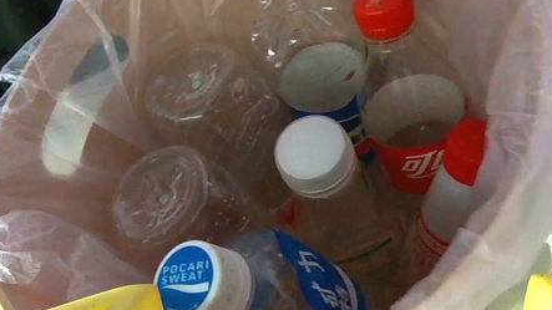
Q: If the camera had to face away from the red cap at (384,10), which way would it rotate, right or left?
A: Left
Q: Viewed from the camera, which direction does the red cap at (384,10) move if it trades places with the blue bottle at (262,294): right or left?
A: Left
